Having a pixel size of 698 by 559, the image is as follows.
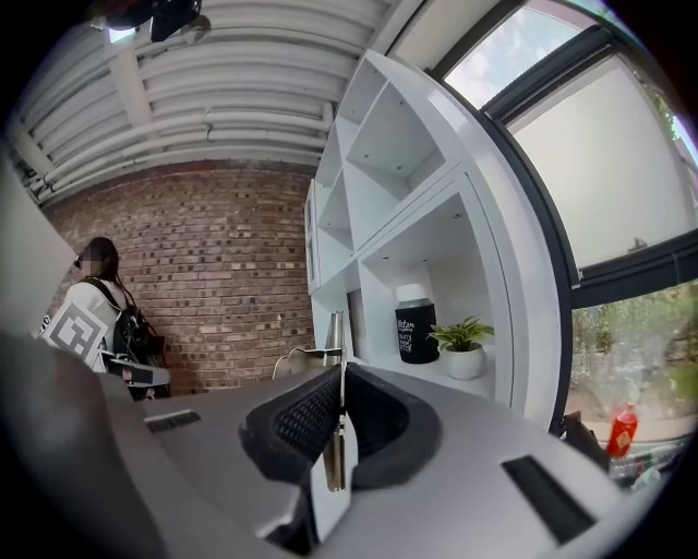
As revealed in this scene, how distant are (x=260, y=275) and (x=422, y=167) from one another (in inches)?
41.69

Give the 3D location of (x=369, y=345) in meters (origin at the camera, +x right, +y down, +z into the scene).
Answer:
(0.046, 0.138, 0.345)

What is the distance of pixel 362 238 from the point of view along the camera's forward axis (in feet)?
1.287

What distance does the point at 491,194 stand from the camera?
0.118m

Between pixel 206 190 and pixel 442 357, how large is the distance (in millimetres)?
1688

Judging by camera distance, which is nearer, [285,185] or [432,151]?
[432,151]

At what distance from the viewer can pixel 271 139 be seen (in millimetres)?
969

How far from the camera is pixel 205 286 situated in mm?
868

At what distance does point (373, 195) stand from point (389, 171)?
5.65 inches

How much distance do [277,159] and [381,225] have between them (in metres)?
1.545

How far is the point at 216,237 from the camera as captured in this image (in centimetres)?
94.4

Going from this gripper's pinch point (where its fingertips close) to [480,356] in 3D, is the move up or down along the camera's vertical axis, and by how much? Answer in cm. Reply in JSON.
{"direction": "down", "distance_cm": 4.1}

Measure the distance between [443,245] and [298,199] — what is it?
1.262m

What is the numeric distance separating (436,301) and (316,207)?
28.82 inches

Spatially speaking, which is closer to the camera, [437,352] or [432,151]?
[437,352]

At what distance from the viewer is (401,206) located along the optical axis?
233mm

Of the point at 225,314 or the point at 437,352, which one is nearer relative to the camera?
the point at 437,352

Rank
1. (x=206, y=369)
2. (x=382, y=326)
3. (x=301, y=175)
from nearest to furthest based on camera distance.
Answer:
(x=382, y=326), (x=206, y=369), (x=301, y=175)

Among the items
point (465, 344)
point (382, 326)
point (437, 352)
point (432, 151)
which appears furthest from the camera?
point (432, 151)

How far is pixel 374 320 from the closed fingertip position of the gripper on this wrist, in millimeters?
260

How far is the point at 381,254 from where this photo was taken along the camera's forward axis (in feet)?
1.096

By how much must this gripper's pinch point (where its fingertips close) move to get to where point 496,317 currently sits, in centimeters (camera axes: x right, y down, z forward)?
(14.3, -2.1, 1.2)

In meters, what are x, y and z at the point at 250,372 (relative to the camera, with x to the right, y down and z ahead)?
(-0.613, 0.569, 0.872)

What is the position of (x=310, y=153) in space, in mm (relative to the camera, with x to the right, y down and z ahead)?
(-325, -1113, 1193)

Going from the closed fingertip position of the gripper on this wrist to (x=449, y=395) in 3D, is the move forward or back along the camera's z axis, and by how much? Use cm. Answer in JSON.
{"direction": "back", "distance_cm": 4.7}

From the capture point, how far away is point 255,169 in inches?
44.87

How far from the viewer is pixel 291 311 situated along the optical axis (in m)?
1.055
